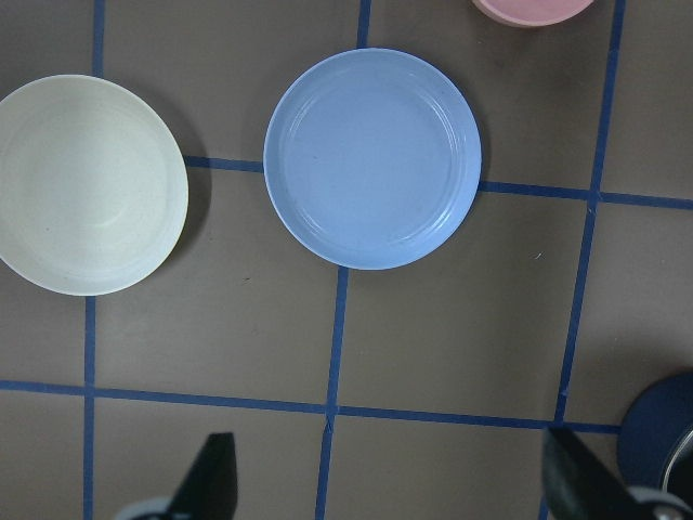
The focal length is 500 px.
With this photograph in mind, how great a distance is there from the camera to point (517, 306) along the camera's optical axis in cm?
51.1

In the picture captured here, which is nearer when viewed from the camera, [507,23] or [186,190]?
[507,23]

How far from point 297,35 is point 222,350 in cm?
31.5

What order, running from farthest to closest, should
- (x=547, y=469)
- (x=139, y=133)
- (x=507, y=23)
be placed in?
1. (x=139, y=133)
2. (x=507, y=23)
3. (x=547, y=469)

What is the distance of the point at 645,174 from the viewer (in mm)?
496

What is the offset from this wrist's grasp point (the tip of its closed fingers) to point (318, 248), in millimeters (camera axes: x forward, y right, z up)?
(325, -41, 69)

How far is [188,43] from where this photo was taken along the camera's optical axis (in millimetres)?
470

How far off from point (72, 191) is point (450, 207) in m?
0.364

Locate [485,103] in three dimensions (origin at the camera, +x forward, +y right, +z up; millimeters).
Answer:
(484, 131, 150)

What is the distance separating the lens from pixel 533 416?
52.8 cm

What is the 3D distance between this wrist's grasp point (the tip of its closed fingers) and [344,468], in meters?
0.406

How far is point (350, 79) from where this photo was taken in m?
0.466

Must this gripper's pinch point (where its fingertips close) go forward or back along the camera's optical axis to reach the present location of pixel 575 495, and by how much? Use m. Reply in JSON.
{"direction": "back", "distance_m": 0.035}

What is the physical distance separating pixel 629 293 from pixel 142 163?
49.9 cm

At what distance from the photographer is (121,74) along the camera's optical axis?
0.473 m

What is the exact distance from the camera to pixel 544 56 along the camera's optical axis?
1.570 feet

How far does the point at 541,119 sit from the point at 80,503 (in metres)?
0.616

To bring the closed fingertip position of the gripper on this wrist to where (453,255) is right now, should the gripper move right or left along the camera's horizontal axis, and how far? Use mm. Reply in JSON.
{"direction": "right", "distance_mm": 92}

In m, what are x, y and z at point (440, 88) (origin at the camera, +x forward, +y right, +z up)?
(0.462, 0.084, 0.158)

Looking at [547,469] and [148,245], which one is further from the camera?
[148,245]

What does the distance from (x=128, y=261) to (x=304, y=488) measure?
0.296 metres

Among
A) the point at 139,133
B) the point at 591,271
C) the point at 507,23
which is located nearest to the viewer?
the point at 507,23

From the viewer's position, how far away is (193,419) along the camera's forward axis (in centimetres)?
52.1

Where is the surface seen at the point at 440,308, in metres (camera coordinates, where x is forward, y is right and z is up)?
(0.510, 0.093, -0.049)

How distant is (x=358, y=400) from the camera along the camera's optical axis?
52.2 cm

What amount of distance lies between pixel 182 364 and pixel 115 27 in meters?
0.330

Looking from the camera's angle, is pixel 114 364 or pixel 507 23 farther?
pixel 114 364
